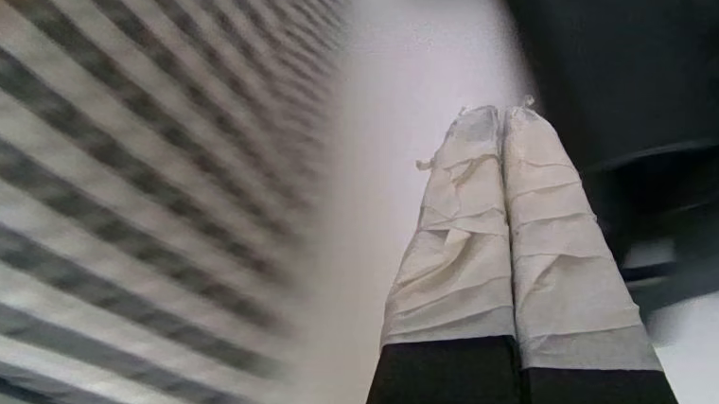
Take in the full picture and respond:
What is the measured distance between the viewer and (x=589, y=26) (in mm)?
285

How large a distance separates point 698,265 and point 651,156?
1.80 inches

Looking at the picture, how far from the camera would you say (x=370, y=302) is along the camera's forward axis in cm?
32.6

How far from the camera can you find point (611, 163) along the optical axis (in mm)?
248

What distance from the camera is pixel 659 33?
258 mm

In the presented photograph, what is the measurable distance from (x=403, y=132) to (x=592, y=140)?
138mm

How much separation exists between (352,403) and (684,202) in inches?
6.92

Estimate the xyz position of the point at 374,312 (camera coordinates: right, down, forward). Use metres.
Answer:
(0.009, 0.056, 0.323)

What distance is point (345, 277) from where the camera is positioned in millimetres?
336

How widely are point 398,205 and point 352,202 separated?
0.028 m

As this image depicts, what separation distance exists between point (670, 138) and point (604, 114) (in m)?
0.035

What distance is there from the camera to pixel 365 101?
40.4cm

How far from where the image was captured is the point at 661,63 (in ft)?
0.819

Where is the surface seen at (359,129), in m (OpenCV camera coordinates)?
(0.001, -0.046, 0.391)

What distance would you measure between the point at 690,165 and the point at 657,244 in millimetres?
34

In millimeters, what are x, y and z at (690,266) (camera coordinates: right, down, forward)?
(125, 25, 223)

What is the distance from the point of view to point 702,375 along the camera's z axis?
0.239 meters

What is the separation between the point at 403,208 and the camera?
1.146ft
